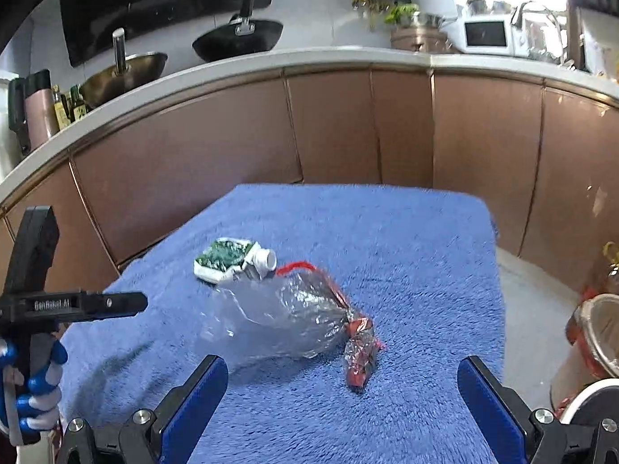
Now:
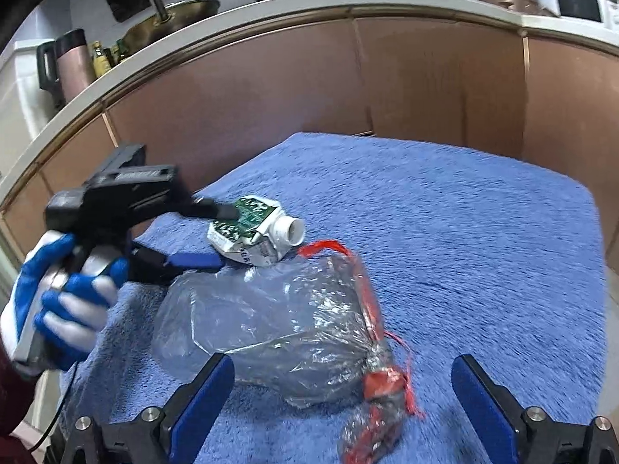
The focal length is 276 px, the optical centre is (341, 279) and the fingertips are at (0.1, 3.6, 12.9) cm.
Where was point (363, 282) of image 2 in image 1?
[330, 281]
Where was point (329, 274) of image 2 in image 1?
[301, 284]
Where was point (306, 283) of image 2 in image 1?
[291, 289]
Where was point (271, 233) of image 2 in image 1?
[254, 262]
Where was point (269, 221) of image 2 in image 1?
[252, 253]
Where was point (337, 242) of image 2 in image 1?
[303, 263]
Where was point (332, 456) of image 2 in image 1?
[338, 384]
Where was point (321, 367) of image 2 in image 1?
[320, 327]
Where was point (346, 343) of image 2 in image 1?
[332, 310]
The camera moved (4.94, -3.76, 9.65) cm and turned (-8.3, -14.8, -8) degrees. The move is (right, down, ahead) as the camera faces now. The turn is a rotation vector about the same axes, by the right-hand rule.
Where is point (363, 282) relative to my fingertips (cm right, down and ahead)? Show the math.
In image 1: (330, 281)
Lens distortion: small
With the camera's turn undone = (330, 281) rotated by (8.3, 14.8, 8) degrees = (405, 244)
Parallax in x = 405 - 363 = 42 px
Pixels from centre = 405 - 341 = 64 px
Depth = (focal length * move right - pixels from centre * move ahead) / parallax = (276 * 4.94 - 64 * 9.65) / 42 = (1363.44 - 617.6) / 42 = 745.84 / 42 = 17.8 cm
Right of the camera = (x - centre x) * depth / focal length = (363 - 341) * 17.8 / 276 = 1.4 cm
Down from the camera = (y - centre y) * depth / focal length = (282 - 279) * 17.8 / 276 = 0.2 cm
Offset = (right, down, depth) - fingertips = (1.4, 0.2, 17.8) - (0.1, 3.6, 12.9) = (1.3, -3.4, 4.9) cm
Between the fingers? no
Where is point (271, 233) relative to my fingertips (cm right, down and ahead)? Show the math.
In image 1: (254, 262)
Lens distortion: small
With the camera's turn undone = (254, 262) rotated by (8.3, 14.8, 8) degrees = (333, 216)
Parallax in x = 333 - 271 = 62 px
Pixels from centre = 333 - 341 = -8 px
Depth = (focal length * move right - pixels from centre * move ahead) / parallax = (276 * 4.94 - (-8) * 9.65) / 62 = (1363.44 - (-77.2)) / 62 = 1440.64 / 62 = 23.2 cm
Right of the camera ~ -6.1 cm
Down from the camera ~ -4.0 cm
Offset = (right, down, depth) - fingertips = (-6.1, -4.0, 23.2) - (0.1, 3.6, 12.9) = (-6.2, -7.6, 10.3) cm
Between the fingers? no
